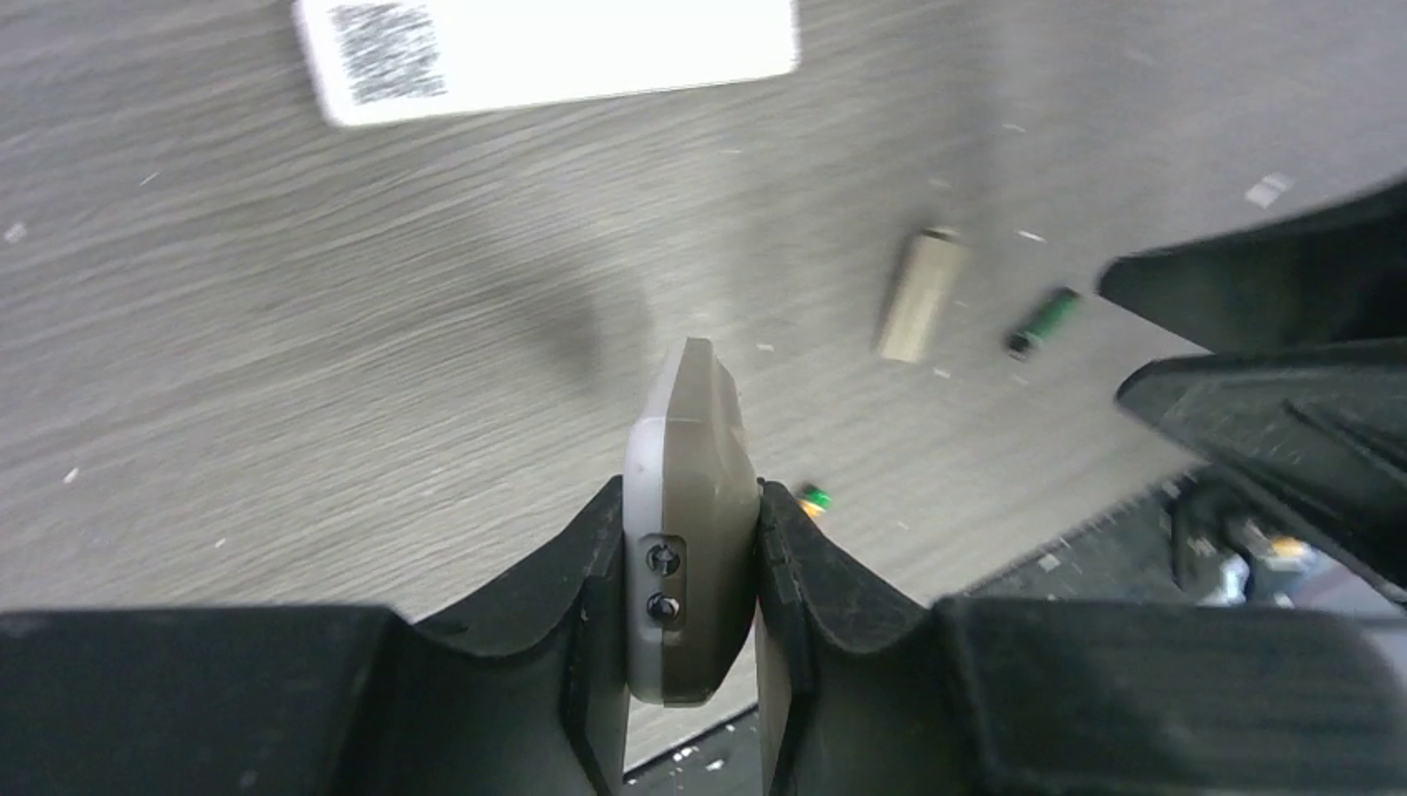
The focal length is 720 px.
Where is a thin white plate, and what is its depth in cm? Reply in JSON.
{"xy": [412, 58], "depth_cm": 20.4}
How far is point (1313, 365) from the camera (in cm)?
16.4
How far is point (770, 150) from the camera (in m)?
0.275
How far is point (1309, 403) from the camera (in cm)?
16.8
